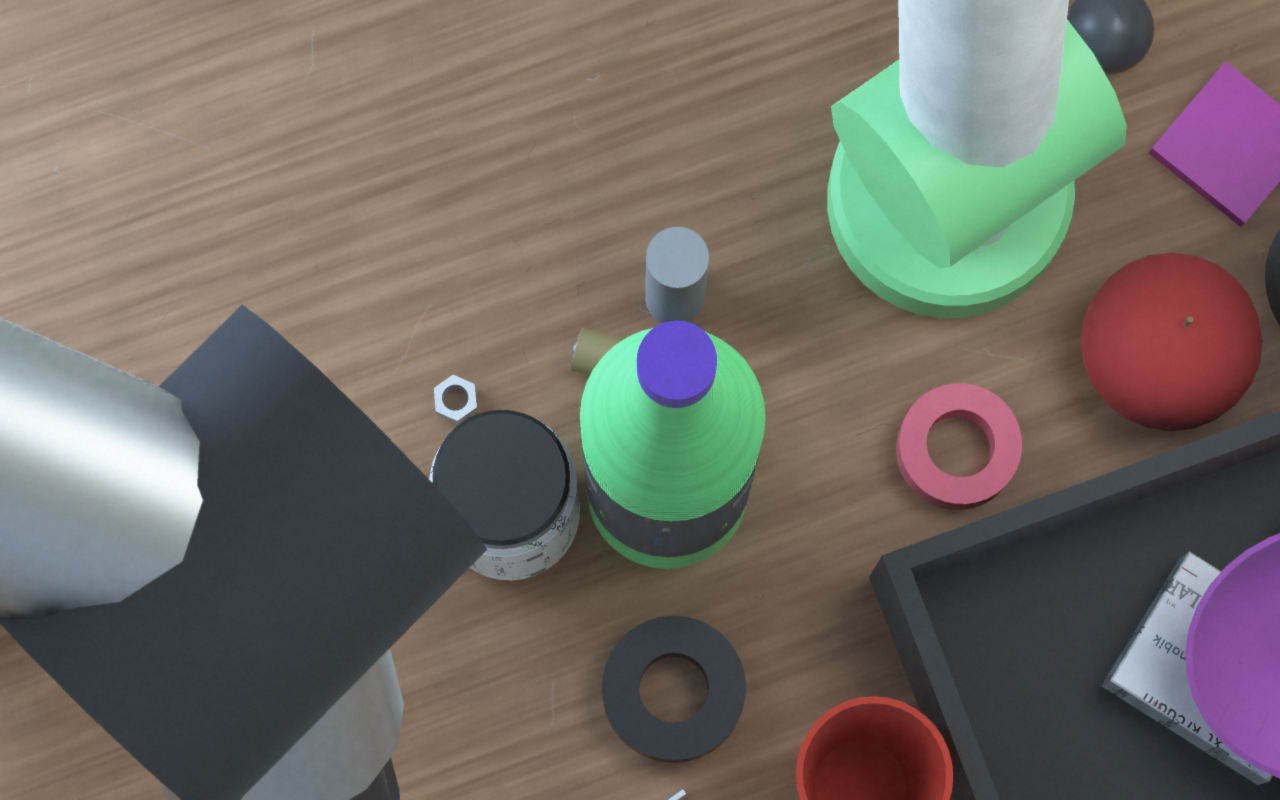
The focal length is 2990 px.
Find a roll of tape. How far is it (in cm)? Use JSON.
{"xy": [693, 649], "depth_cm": 137.2}
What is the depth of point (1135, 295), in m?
1.353
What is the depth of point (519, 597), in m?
1.396
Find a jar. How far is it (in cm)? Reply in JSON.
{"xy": [510, 491], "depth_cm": 129.9}
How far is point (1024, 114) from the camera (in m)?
1.218
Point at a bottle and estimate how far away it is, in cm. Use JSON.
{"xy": [670, 444], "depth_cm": 117.7}
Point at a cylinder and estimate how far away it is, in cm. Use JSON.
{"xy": [676, 275], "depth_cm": 134.2}
